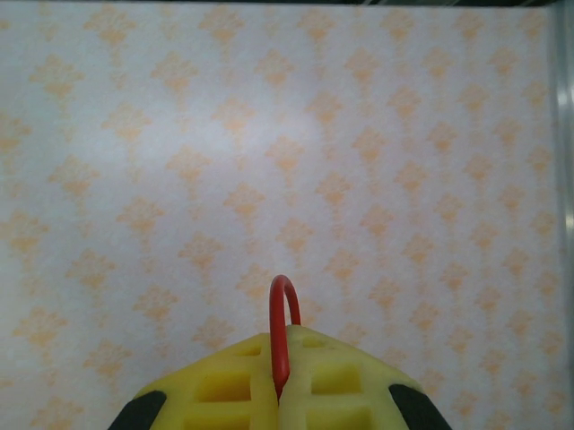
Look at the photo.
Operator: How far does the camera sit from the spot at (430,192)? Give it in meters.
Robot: 0.60 metres
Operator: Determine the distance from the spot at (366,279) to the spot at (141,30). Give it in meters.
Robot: 0.49 metres
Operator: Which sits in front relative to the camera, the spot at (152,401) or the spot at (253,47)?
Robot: The spot at (152,401)
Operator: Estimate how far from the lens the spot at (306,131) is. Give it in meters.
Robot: 0.54 metres
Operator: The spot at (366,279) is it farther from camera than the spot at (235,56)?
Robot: Yes
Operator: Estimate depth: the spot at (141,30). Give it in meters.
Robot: 0.47 metres
